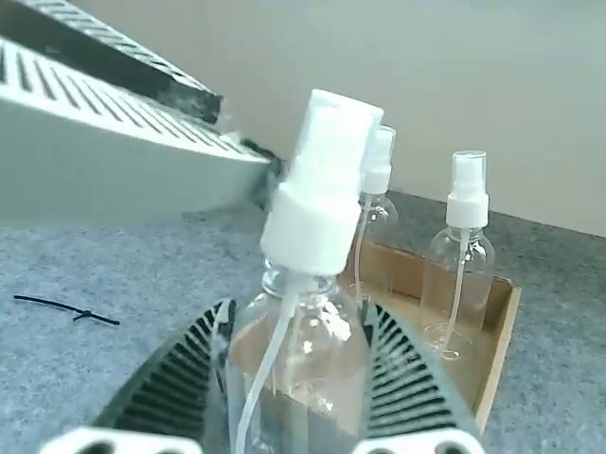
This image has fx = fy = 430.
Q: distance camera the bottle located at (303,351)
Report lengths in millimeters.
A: Around 108 mm.
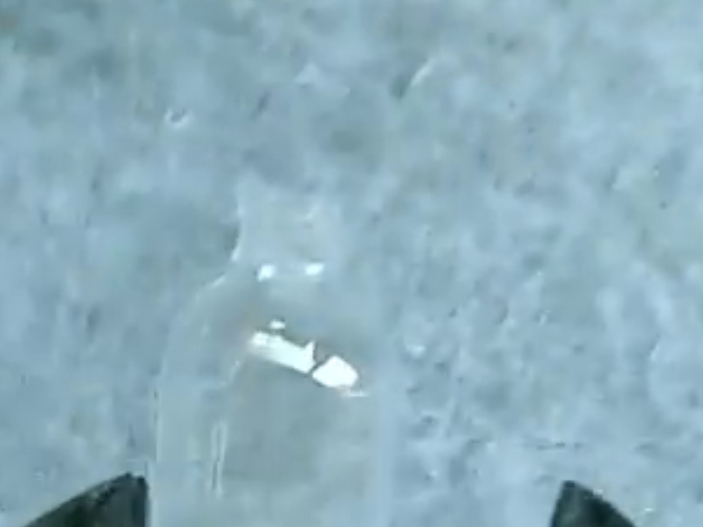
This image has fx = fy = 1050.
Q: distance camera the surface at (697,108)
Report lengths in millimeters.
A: Around 214 mm.
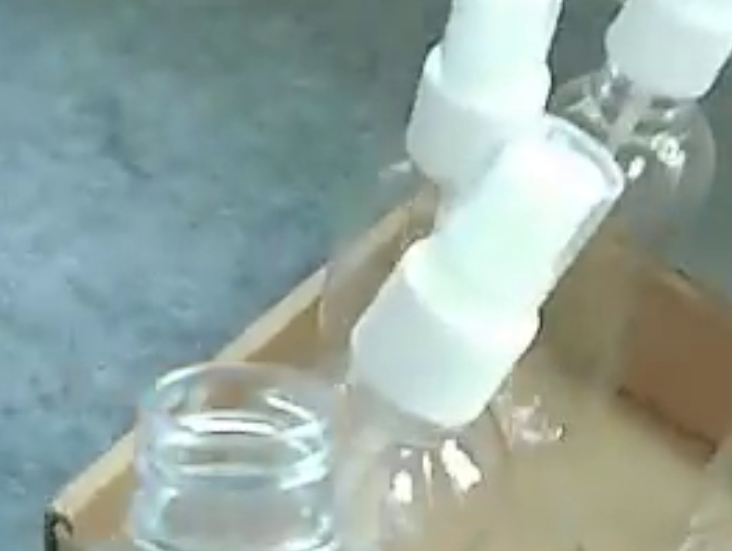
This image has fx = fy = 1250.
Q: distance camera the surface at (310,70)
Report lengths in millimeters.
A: Around 419 mm.
